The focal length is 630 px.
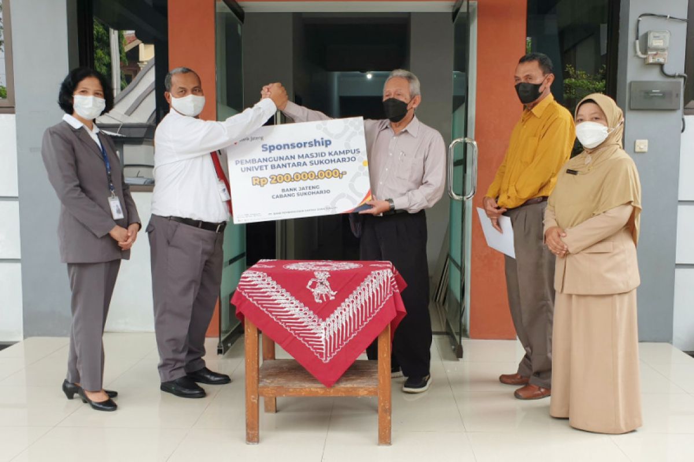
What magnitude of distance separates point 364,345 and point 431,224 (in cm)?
481

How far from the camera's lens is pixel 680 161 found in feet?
14.2

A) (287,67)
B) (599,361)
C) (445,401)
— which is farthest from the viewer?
(287,67)

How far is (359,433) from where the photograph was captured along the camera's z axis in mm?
2840

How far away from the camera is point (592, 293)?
8.95 ft

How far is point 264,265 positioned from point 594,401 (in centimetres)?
159

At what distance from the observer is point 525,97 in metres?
3.24

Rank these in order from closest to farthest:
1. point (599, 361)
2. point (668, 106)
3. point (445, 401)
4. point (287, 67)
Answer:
point (599, 361), point (445, 401), point (668, 106), point (287, 67)

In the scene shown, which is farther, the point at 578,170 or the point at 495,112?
the point at 495,112

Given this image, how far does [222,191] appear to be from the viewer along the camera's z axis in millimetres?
3258

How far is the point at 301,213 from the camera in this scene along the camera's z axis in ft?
10.4

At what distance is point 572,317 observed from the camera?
2828mm

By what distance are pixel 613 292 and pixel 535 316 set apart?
0.64m

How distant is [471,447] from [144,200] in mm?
2965

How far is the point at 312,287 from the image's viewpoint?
2.64m

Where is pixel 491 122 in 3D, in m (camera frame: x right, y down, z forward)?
(1.00, -0.76, 4.35)

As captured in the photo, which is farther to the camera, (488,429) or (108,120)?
(108,120)

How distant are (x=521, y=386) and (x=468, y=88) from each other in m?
1.84

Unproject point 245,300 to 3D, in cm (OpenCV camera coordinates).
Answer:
(-43, 30, 267)

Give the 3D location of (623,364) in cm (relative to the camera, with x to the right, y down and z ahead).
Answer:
(121, 58, 275)

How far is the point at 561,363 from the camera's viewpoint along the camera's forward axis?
291 cm

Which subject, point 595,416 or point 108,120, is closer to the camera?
point 595,416

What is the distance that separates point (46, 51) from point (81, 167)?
177 centimetres
